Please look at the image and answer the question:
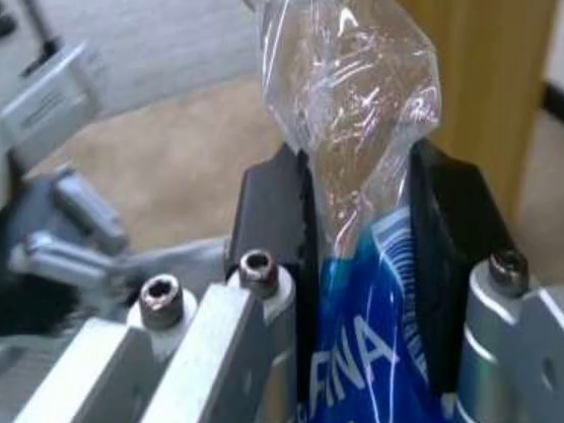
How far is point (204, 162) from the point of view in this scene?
3.203 ft

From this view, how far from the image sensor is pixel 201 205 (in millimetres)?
902

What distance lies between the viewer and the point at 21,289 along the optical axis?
292 mm

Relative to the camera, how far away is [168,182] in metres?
0.949

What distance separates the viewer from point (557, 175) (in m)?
0.861
